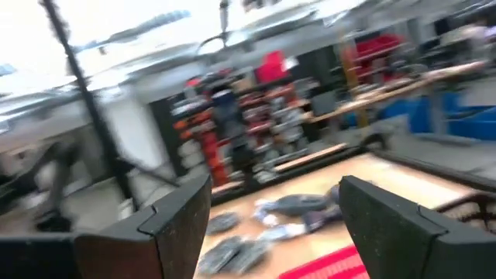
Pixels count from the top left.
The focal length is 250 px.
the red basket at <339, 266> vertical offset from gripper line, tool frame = down: 19.3 cm
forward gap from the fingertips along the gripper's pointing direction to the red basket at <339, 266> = 13.2 cm
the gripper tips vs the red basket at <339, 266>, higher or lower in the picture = higher
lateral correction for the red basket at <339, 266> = right
